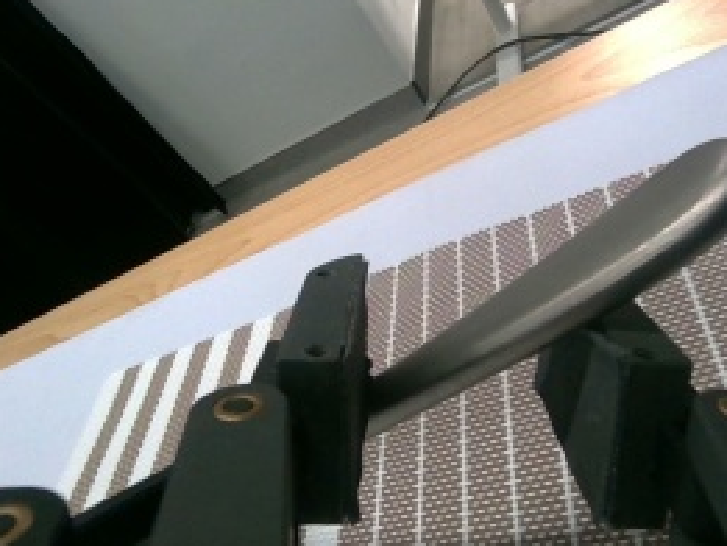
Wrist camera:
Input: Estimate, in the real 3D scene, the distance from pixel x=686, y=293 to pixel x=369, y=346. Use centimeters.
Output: Somewhere around 10.0 centimeters.
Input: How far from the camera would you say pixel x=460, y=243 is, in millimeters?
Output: Depth: 211 millimeters.
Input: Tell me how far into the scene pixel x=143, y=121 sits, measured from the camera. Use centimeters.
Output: Roughly 185.5 centimeters from the viewpoint.
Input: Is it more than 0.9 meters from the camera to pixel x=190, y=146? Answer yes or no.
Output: yes
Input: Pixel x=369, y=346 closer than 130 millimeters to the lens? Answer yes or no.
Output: no
